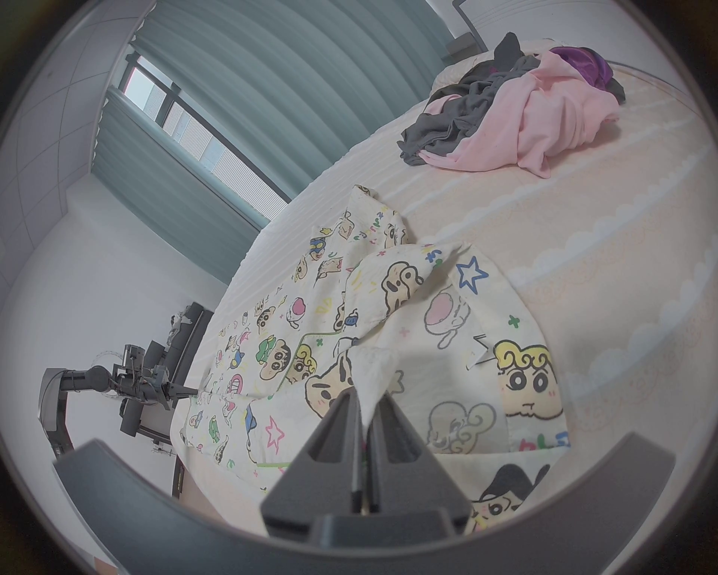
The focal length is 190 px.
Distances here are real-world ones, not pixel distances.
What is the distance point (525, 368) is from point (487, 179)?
19.7cm

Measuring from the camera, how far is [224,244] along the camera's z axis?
1.888m

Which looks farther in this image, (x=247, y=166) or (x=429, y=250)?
(x=247, y=166)

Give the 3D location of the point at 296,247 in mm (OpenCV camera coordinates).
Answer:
(-157, -100, 470)

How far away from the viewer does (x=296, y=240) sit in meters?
0.509

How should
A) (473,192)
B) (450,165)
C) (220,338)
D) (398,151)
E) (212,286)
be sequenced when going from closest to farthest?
(473,192) → (450,165) → (398,151) → (220,338) → (212,286)

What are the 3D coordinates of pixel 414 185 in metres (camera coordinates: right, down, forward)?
(0.084, -0.154, 0.266)

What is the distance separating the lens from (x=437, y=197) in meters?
0.212

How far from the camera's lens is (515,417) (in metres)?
0.067

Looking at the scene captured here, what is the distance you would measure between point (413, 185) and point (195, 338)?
249.5cm

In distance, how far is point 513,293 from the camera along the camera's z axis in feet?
0.323

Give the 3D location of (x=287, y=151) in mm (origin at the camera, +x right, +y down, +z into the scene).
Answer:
(-543, -1036, 1235)

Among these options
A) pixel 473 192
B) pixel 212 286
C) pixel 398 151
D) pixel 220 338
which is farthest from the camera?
pixel 212 286

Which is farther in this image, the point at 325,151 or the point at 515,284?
the point at 325,151

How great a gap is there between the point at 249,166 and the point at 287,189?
0.407 metres

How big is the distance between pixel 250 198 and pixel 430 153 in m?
1.862

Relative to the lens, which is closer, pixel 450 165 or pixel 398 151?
pixel 450 165

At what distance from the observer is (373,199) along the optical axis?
0.247 metres

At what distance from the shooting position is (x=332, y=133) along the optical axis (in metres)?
1.147

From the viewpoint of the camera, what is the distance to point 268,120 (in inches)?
41.35

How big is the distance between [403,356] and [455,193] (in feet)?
0.609

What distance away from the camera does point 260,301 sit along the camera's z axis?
15.76 inches

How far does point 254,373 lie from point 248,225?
1.880 m
